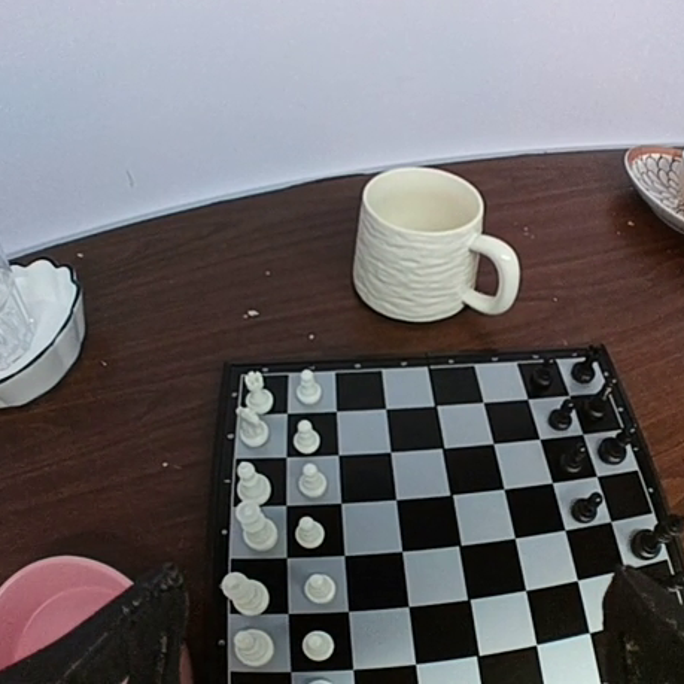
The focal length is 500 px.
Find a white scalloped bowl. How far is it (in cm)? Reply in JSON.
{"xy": [48, 288], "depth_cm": 35.9}
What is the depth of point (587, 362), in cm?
34.5
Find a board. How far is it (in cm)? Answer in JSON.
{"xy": [465, 571], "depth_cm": 25.1}
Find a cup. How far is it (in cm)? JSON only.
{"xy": [419, 243], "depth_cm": 33.5}
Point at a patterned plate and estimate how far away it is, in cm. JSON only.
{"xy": [651, 166], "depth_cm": 56.5}
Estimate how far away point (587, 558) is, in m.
0.256
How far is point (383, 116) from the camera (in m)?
0.526
